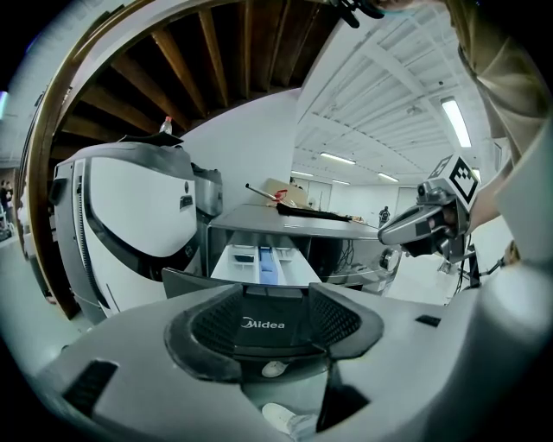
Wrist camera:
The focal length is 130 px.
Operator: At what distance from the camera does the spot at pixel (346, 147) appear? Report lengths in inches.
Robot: Approximately 111.1in
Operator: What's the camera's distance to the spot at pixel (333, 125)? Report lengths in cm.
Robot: Approximately 210.6cm
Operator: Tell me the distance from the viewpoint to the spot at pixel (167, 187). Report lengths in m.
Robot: Approximately 0.363m
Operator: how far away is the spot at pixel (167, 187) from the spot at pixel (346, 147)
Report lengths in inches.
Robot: Approximately 146.1in
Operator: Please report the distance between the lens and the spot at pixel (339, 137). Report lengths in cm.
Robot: Approximately 247.4cm
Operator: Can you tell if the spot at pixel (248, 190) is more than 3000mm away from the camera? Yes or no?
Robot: No
